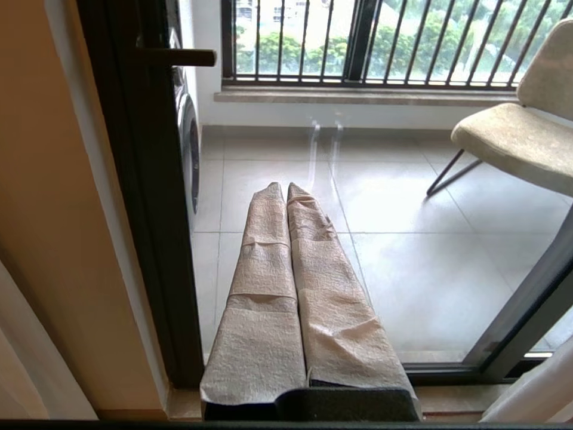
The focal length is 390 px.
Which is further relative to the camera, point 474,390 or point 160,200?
point 474,390

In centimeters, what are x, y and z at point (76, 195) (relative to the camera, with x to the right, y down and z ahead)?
(-32.9, -3.0, 58.2)

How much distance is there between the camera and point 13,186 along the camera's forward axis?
21.93 inches

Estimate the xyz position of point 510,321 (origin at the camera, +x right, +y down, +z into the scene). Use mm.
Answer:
(627, 302, 1138)

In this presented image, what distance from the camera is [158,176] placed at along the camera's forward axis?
679mm

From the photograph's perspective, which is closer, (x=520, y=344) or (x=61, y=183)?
(x=61, y=183)

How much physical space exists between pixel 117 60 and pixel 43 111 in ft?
0.414

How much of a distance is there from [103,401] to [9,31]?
0.953 metres

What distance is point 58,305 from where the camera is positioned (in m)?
0.743

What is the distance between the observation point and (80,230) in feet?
2.059

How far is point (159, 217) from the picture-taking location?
740 millimetres

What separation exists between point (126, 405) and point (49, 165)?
2.610 feet

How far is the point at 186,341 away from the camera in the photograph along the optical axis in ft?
3.385

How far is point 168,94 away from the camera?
57.9cm

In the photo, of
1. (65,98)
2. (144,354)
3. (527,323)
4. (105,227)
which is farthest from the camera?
(527,323)

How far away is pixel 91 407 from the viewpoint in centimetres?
93.4

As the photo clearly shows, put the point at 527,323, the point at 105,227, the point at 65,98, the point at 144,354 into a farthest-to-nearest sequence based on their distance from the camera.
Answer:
1. the point at 527,323
2. the point at 144,354
3. the point at 105,227
4. the point at 65,98

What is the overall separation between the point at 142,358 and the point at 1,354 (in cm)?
32.6

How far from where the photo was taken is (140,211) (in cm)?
71.9

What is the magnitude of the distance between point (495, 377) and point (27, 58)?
58.95 inches

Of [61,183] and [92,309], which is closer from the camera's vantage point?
[61,183]

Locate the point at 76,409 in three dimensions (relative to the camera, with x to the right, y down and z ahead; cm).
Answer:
(-50.1, 46.7, 87.1)

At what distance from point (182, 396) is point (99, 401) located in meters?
0.247
